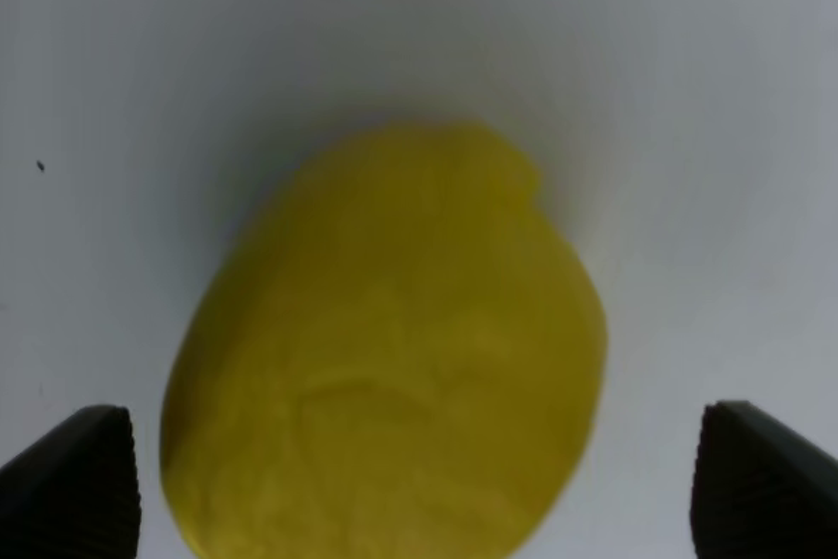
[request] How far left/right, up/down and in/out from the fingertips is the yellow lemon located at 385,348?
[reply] 0.004 m left, 0.012 m up and 0.003 m forward
